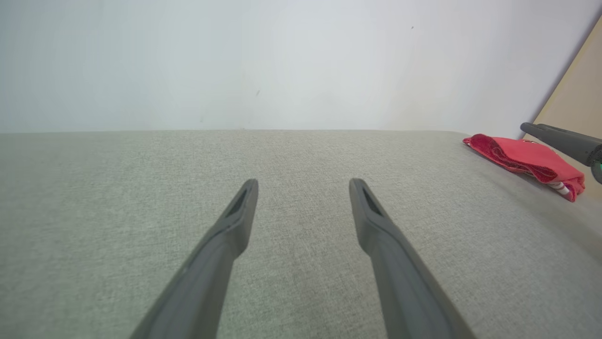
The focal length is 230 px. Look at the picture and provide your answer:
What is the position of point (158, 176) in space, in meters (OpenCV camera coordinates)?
(-0.118, 0.012, 0.190)

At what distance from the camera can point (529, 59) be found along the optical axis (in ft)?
2.22

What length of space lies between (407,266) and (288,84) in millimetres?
495

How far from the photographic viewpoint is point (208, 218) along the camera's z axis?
158mm

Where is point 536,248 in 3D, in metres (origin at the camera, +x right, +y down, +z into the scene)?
(0.216, 0.078, 0.198)

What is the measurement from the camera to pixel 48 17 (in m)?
0.33

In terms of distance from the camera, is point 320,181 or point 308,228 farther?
point 320,181

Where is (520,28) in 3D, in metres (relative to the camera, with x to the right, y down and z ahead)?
(0.622, -0.379, 0.609)

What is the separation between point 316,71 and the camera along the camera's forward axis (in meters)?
0.52

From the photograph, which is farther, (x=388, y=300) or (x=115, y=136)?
(x=115, y=136)

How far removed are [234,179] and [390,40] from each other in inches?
20.62

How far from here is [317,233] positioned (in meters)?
0.16

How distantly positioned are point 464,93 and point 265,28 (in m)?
0.60

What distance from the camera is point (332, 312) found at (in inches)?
4.75

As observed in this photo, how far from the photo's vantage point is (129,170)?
0.19 metres

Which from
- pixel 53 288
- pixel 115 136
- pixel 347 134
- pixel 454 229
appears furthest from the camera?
pixel 347 134

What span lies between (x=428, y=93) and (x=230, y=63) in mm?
531

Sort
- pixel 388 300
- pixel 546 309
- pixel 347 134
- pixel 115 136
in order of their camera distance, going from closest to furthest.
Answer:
pixel 388 300 < pixel 546 309 < pixel 115 136 < pixel 347 134

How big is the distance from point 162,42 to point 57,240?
1.262ft

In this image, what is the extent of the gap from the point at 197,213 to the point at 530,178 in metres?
0.47

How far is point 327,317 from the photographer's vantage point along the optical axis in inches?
4.66

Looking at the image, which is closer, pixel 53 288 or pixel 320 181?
pixel 53 288

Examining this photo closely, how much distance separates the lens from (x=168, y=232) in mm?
144
